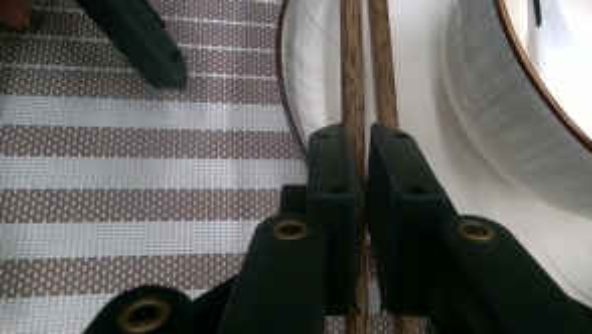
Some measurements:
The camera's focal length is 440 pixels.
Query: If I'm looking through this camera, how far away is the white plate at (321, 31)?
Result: 16.9 cm
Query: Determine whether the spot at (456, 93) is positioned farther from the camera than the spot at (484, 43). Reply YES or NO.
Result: YES
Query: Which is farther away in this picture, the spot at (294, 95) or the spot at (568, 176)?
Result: the spot at (294, 95)
